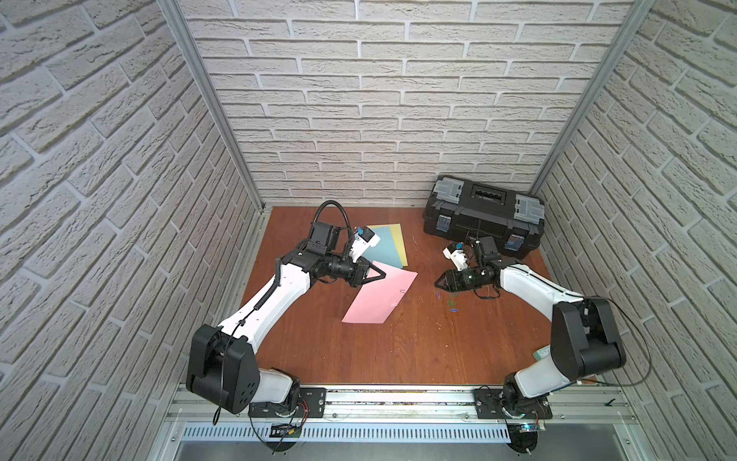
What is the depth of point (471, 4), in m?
0.717
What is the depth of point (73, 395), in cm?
50.5
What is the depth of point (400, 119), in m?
0.969
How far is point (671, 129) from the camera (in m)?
0.639
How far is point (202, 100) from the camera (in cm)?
87.0
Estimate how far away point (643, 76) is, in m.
0.711
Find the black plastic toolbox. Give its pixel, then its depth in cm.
(517, 218), 95.2 cm
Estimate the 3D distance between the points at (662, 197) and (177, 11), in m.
1.282
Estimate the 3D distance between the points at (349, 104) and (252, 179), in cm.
52.2
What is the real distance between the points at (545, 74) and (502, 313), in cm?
75.9
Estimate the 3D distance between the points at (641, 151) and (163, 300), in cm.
127.9
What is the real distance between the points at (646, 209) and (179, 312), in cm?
126.1
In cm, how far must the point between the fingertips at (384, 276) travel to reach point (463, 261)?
26.1
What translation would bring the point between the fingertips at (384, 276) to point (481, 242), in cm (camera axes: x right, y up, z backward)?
26.0, 9.2, -0.2
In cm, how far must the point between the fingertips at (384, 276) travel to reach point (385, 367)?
28.9
